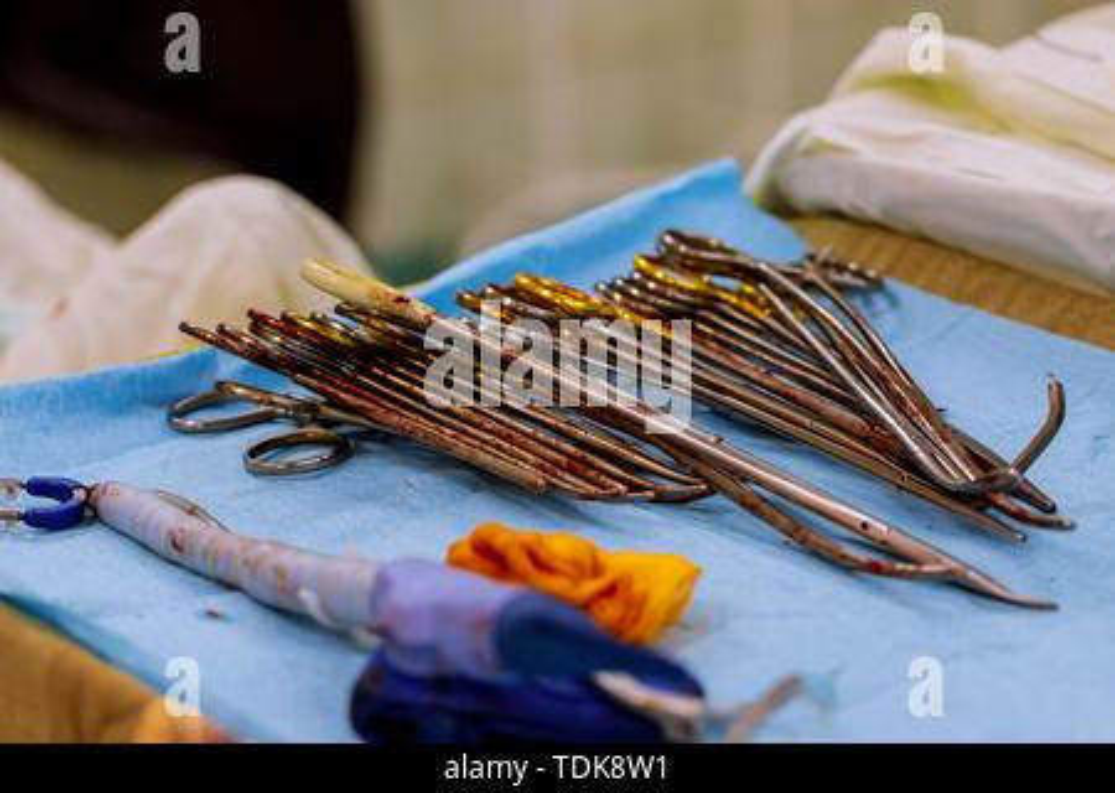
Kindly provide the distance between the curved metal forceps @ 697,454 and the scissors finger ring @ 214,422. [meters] 0.158 meters
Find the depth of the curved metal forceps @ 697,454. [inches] 25.0 inches
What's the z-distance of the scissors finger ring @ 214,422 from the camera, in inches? 26.9 inches
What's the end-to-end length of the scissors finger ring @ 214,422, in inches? 1.3 inches
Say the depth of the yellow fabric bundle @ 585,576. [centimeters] 56.1 centimeters
